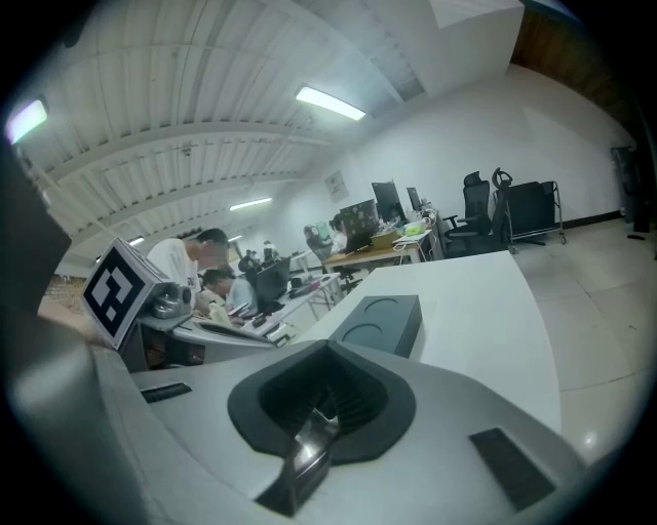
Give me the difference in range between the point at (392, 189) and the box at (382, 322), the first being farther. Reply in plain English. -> 1.32 meters behind.
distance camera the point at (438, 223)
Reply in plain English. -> About 2.32 meters.
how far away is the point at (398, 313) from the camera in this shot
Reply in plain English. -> Roughly 0.32 meters from the viewpoint.
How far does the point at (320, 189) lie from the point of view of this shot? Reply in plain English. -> Looks like 3.82 meters.
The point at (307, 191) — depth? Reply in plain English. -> About 4.09 meters from the camera.
